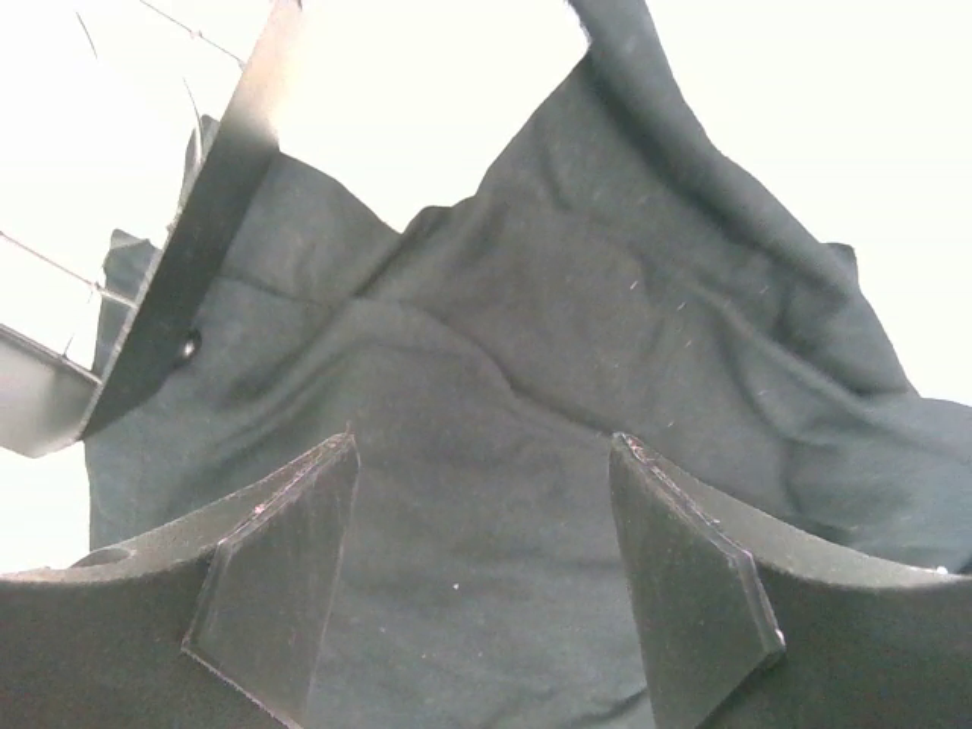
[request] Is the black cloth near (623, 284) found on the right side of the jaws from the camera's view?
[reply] yes
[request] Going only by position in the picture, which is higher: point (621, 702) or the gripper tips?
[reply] the gripper tips
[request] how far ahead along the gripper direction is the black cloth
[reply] 7.9 cm
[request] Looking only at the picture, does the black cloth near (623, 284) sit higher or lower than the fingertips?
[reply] higher
